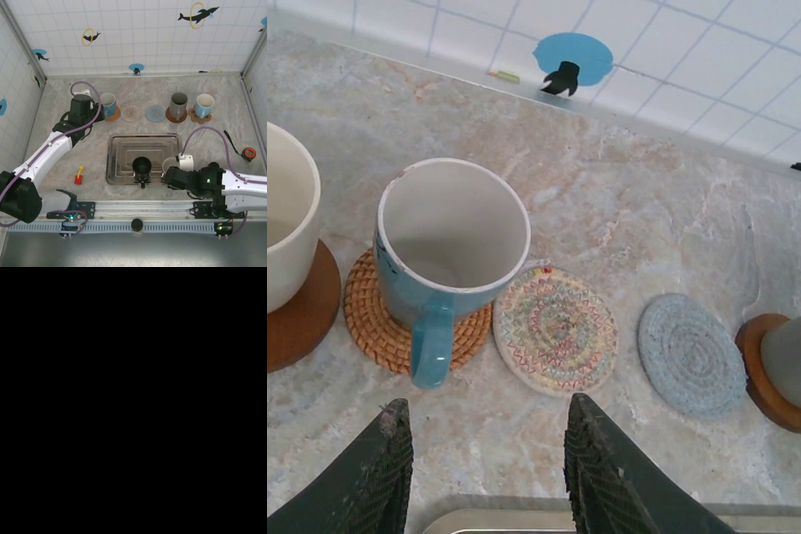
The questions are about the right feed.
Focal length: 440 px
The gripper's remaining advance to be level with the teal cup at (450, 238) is 20.3 cm.
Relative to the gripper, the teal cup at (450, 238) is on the left.
